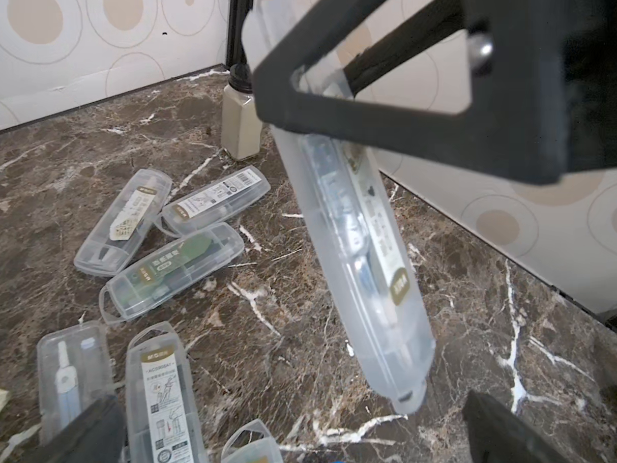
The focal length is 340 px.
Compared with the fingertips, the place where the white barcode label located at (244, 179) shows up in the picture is higher.
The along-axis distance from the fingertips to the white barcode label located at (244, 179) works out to 0.325 meters.
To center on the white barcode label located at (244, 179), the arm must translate left.
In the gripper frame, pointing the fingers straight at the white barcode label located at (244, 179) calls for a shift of 0.058 meters left and 0.057 meters down.
